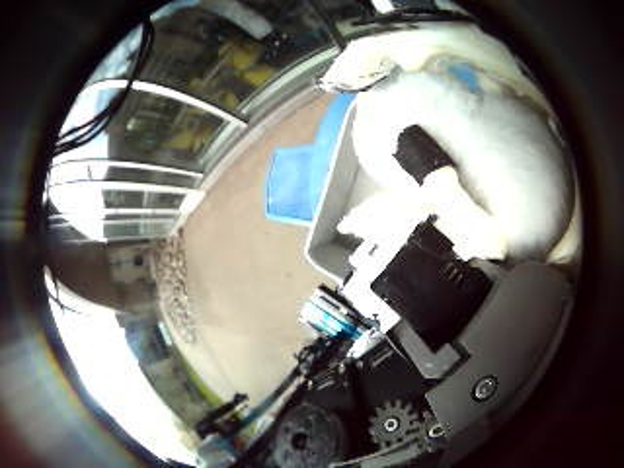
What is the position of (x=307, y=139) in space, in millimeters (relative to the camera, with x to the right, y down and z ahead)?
(-38, -866, 1265)

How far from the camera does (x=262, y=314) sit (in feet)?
5.612

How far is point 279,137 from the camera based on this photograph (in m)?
1.419

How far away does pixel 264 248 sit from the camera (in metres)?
1.589

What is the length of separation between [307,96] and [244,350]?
3.834 m

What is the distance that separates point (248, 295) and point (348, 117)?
2118 mm

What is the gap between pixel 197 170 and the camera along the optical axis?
1701 mm

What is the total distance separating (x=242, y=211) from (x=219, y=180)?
84.2 cm

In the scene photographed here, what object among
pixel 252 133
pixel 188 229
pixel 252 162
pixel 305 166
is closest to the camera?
pixel 305 166

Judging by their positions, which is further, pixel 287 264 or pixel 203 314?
pixel 203 314

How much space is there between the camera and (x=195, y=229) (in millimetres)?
2531

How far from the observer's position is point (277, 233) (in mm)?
1484

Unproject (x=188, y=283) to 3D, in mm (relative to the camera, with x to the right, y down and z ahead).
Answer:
(-3395, 1472, 3177)

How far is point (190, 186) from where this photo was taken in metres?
1.899

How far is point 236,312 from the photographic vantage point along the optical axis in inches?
79.02

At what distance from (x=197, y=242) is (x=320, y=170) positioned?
10.265ft

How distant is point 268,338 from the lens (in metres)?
1.712

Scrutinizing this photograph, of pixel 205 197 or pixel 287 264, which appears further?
pixel 205 197

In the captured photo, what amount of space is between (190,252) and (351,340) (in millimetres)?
3808

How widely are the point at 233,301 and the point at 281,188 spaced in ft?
6.777

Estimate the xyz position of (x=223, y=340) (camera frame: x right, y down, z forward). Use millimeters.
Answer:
(-1959, 2452, 2480)

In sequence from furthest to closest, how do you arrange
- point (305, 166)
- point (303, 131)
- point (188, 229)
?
point (188, 229)
point (303, 131)
point (305, 166)

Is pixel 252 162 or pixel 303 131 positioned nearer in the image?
pixel 303 131
